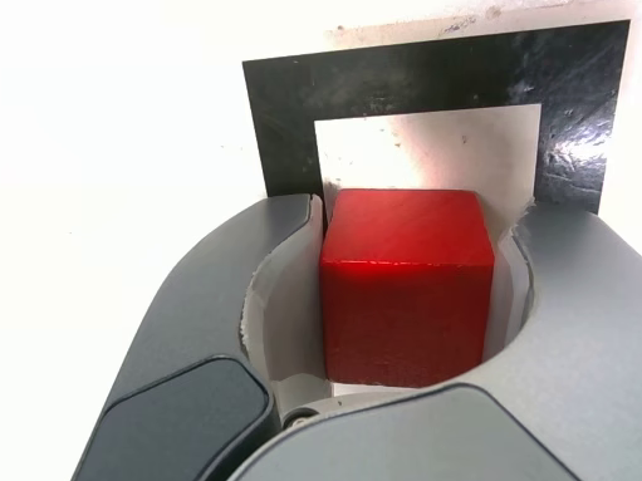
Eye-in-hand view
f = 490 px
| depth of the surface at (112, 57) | 142 millimeters |
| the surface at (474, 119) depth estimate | 134 millimeters |
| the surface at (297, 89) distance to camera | 138 millimeters |
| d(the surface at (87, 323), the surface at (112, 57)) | 109 millimeters |
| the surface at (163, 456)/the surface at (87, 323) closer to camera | The surface at (163, 456) |
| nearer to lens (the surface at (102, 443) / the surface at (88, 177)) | The surface at (102, 443) |
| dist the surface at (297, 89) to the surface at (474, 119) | 49 millimeters |
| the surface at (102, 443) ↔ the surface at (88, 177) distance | 119 millimeters |
